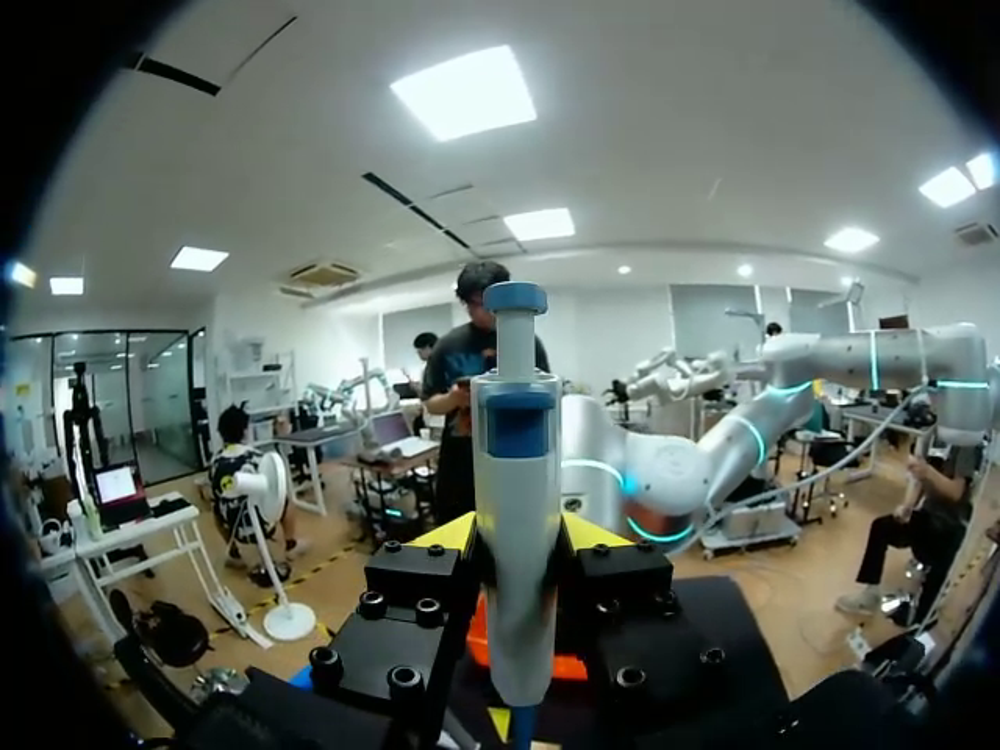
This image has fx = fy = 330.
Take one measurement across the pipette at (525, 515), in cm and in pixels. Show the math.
True span ~ 2.7 cm
Edge pixels: (475, 516), (561, 515)
Span in the image = sqrt((561 - 475)**2 + (516 - 515)**2) = 86 px
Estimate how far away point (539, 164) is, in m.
1.88
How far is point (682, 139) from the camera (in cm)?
142.1
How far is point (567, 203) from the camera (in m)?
2.49
